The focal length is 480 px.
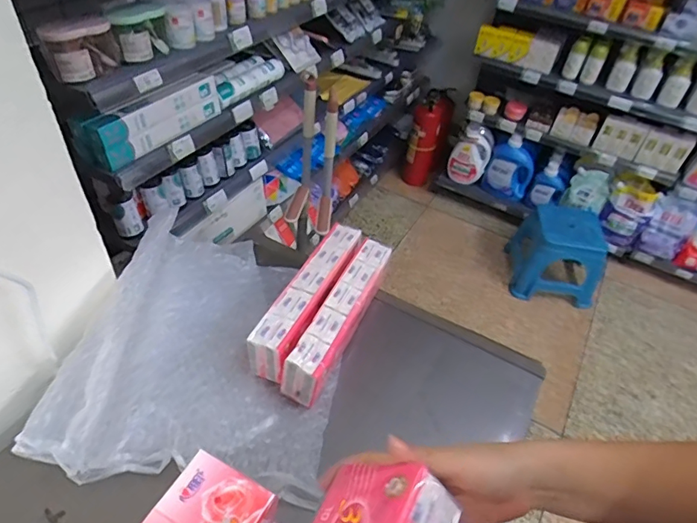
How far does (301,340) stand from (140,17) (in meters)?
0.752

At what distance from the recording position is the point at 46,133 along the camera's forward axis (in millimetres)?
547

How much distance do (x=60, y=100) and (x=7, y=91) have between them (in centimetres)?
50.7

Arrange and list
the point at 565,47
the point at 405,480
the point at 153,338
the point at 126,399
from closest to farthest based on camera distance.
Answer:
the point at 405,480, the point at 126,399, the point at 153,338, the point at 565,47

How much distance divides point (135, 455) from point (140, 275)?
230 mm

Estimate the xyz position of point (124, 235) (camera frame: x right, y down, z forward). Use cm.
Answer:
(-52.6, -6.2, 113.7)

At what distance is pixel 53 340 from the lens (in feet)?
2.039

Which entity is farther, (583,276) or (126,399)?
(583,276)

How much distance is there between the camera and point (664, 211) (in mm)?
2047

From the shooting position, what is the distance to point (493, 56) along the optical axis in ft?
7.163

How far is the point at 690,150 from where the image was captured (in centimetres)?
192.9

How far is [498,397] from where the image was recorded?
0.699 m

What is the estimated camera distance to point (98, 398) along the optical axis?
22.10 inches

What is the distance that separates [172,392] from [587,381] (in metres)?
1.591

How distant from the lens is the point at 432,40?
2.581m

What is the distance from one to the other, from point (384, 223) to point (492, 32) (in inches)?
38.64

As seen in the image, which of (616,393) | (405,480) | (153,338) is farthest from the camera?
(616,393)

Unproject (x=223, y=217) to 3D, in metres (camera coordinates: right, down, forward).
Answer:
(-0.356, -0.125, 1.383)

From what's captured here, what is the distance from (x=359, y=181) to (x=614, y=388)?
139.2 centimetres

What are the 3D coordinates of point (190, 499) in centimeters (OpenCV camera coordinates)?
(-11.9, 17.9, 36.4)

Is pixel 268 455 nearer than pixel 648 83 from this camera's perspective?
Yes

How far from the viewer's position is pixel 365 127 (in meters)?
2.127

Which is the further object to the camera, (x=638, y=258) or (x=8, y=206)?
(x=638, y=258)
